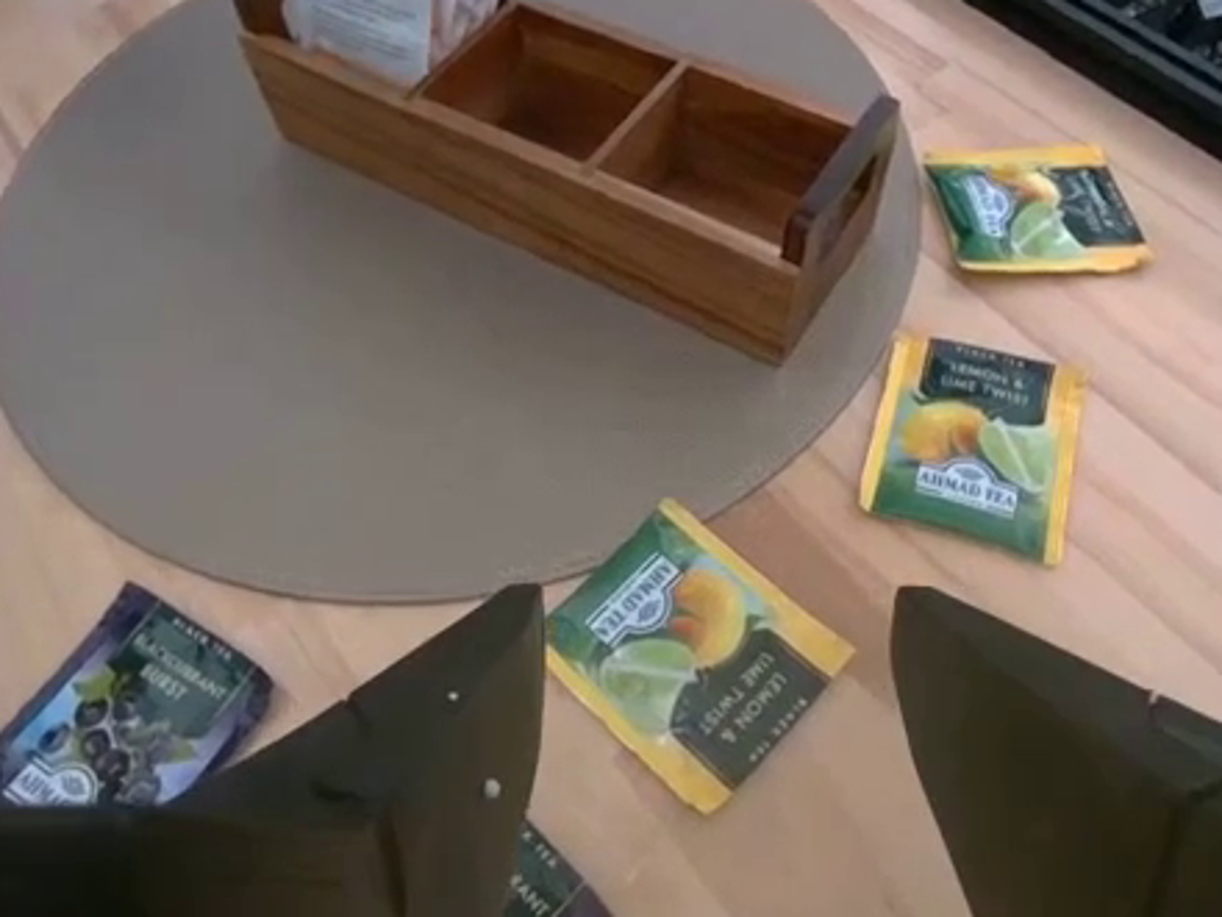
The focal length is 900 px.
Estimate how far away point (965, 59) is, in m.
0.402
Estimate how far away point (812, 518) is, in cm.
29.4
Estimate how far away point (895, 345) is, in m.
0.324
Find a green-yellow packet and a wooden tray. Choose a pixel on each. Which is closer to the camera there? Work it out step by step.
Green-yellow packet: pixel (692, 657), depth: about 26.8 cm
Wooden tray: pixel (612, 154), depth: about 31.3 cm
Comparison: 26.8 < 31.3
Closer to the camera: green-yellow packet
